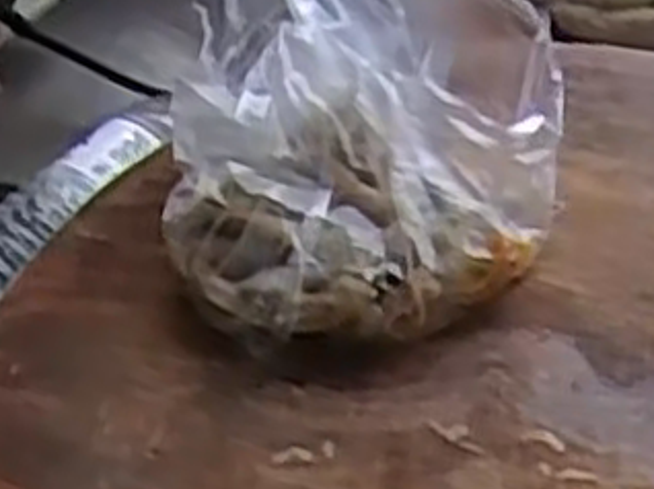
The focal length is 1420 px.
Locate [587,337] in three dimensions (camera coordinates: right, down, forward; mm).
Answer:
(108, 39, 586)

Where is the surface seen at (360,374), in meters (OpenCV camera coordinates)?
(0.014, 0.053, 0.580)

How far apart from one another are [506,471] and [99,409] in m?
0.166

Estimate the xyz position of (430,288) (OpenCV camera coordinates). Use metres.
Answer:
(0.042, 0.018, 0.579)

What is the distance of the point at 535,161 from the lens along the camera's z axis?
587mm

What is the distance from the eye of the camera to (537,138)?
590 millimetres

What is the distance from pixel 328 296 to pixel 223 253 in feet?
0.173

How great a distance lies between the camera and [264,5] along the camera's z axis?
2.140ft

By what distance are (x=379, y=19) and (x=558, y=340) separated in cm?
16.4

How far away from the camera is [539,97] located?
0.603 meters

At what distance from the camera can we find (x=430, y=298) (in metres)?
0.581

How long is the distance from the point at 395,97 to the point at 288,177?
0.197ft

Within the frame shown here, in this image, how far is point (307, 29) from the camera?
62.6 cm

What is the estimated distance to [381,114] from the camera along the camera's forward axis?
0.594 m

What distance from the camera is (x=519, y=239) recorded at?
0.592 metres

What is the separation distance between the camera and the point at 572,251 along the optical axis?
0.618m
